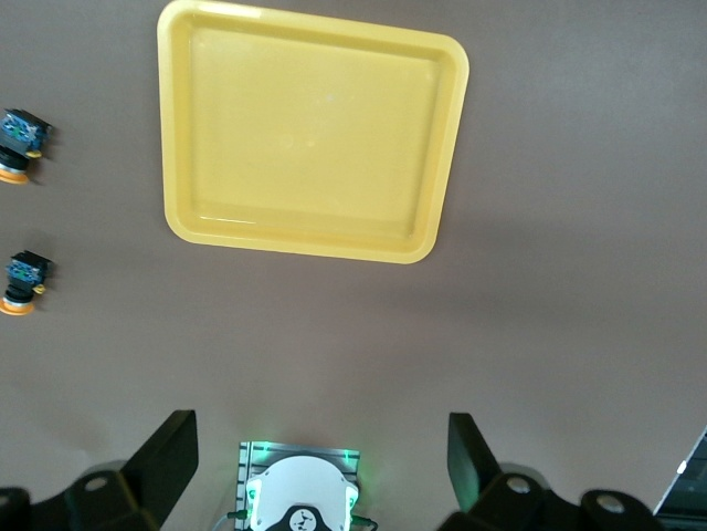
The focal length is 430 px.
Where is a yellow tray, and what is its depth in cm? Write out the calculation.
Location: (310, 126)
Edge pixels: (161, 117), (453, 148)
Size in pixels = sqrt((453 - 161)**2 + (148 - 117)**2) = 294 px
Actual size ~ 33.1 cm
Distance from the camera = focal length * actual size / size in pixels = 430 * 33.1 / 294 = 48.4 cm
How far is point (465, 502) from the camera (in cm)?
12.5
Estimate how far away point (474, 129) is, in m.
0.517
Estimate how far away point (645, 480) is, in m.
0.760
